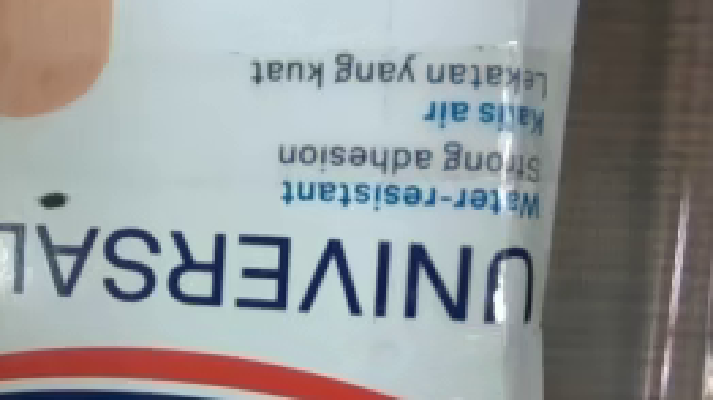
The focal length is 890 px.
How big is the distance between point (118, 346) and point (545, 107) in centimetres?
5.4

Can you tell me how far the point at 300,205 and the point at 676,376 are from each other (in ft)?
0.24

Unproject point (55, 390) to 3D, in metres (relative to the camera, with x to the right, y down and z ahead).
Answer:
(-0.033, 0.021, 0.093)

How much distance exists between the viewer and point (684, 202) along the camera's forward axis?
0.14 m

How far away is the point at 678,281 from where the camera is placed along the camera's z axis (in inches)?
5.64

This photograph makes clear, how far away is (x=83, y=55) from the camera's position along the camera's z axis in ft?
0.32

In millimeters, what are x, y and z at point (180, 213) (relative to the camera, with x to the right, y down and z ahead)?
(-20, 1, 97)

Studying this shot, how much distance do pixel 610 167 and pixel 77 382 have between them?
0.09 metres

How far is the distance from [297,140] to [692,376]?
0.08 metres

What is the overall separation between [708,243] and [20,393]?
0.335 feet

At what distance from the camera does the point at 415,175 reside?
3.98 inches

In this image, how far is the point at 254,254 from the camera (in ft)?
0.32

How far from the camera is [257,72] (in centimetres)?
9.9

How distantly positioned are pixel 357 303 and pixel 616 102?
0.208 ft

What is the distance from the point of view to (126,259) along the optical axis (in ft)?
0.32

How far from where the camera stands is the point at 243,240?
0.322 feet

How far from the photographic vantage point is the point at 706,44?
5.75 inches

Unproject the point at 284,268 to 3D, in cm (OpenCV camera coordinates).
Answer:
(-0.8, 0.8, 9.8)
